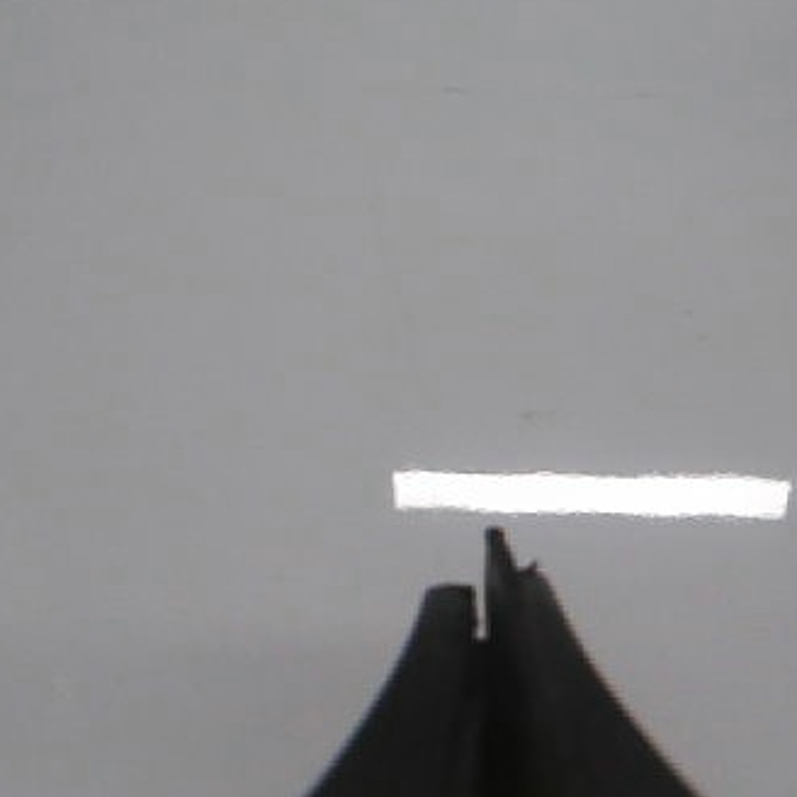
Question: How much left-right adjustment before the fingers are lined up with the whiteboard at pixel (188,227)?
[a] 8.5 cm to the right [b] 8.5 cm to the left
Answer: [b]

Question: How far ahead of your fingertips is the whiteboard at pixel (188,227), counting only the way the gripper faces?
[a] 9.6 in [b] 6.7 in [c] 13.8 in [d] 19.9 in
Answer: [a]

